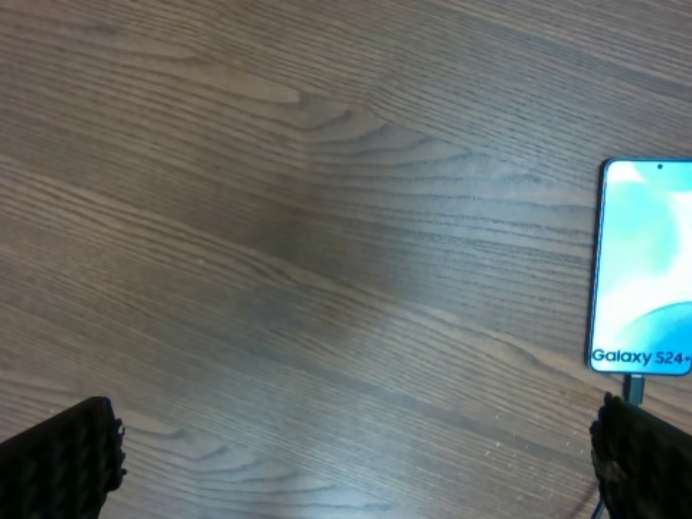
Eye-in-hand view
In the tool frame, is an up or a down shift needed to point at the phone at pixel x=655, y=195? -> down
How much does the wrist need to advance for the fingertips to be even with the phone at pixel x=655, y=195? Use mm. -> 246 millimeters
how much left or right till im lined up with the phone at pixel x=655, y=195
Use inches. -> right by 8.7 inches
